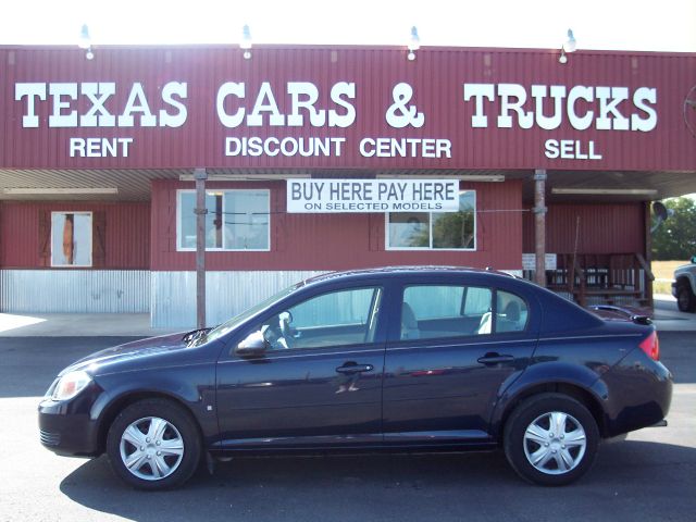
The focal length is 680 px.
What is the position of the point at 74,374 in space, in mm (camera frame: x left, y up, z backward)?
(2018, -839, -5020)

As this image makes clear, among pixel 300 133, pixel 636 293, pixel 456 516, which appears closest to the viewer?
pixel 456 516

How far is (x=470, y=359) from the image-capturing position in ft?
16.2

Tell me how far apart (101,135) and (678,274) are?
16.2m

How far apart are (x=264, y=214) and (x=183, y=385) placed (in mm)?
10729

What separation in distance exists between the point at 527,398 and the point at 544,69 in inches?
413

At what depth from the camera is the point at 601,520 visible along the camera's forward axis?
437 centimetres

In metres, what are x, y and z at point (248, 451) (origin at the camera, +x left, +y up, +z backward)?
(0.72, -1.37, -4.90)

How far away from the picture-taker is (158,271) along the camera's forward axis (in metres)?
15.1

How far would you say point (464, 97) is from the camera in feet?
45.0

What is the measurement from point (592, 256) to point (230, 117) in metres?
11.6

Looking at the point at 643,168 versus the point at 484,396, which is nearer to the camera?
the point at 484,396

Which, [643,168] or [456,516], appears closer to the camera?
[456,516]

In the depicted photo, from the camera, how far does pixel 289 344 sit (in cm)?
499

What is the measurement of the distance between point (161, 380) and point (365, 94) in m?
9.96

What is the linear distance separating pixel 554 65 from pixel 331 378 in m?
11.1

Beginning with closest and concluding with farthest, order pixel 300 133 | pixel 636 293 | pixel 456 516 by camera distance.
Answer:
pixel 456 516 → pixel 300 133 → pixel 636 293

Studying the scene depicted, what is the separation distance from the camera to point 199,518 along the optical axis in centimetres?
445

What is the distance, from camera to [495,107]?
13773mm

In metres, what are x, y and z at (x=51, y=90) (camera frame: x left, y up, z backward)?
(5.90, 3.39, -13.54)

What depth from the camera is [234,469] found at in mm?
5484

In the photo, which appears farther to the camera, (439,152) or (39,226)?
(39,226)

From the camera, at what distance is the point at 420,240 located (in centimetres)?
1527
